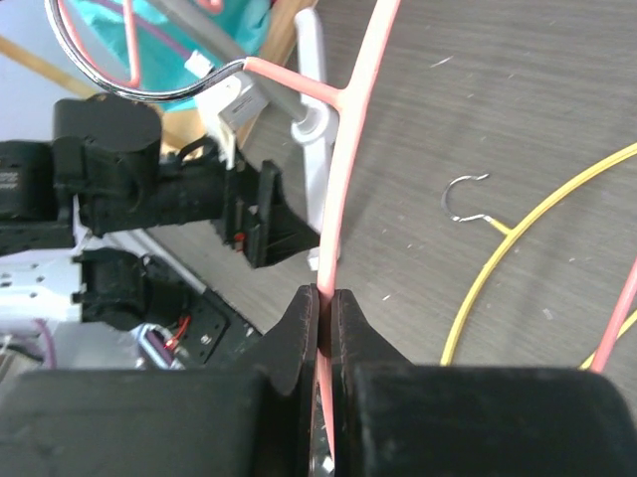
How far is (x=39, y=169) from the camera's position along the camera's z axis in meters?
0.328

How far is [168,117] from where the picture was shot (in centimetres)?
65.8

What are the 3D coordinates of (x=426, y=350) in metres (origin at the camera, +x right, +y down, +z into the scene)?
(0.103, 0.106, 0.403)

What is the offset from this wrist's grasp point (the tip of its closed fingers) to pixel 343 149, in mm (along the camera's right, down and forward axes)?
(5, -46, -23)

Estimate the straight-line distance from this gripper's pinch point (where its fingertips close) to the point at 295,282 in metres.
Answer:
0.364

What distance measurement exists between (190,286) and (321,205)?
23.5cm

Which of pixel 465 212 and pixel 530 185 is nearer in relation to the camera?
pixel 530 185

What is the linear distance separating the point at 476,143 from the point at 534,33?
127 millimetres

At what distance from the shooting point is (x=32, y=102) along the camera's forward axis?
65.9 cm

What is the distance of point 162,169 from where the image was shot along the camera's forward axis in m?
0.359

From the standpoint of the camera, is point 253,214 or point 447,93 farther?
point 447,93

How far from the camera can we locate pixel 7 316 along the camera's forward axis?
0.441m

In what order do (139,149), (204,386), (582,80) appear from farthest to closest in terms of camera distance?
(582,80), (139,149), (204,386)

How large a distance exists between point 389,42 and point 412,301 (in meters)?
0.323

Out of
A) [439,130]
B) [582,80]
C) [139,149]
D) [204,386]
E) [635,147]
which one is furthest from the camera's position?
[439,130]

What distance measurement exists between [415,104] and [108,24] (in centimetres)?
32.7

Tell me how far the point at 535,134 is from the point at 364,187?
18.3 centimetres

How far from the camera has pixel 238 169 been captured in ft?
1.242

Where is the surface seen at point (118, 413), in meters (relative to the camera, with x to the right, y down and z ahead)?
(-0.015, 0.013, 0.032)

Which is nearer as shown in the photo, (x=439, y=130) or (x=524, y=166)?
(x=524, y=166)

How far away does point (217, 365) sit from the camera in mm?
535

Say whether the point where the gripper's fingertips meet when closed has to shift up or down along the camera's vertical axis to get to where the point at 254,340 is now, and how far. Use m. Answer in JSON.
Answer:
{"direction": "down", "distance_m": 0.103}

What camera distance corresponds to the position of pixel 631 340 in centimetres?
31.8

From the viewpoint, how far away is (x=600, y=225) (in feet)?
1.148

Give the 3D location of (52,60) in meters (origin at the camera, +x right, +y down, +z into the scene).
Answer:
(-0.396, -0.266, 0.653)

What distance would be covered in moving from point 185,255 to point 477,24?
47.9 cm

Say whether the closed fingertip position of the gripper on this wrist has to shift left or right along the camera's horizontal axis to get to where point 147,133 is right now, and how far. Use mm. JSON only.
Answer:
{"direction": "left", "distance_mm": 122}
